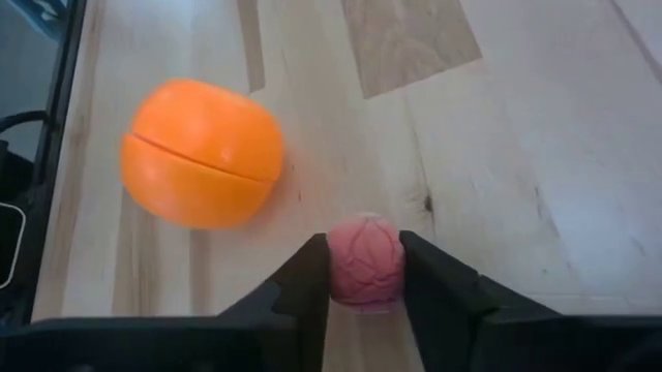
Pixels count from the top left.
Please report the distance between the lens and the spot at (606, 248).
Around 0.09 m.
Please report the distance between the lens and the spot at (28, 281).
Around 0.16 m.
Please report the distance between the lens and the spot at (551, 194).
Around 0.09 m.
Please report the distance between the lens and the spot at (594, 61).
Around 0.10 m.
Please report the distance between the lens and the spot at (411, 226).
Around 0.10 m.
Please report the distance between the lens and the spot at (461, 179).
Around 0.10 m.
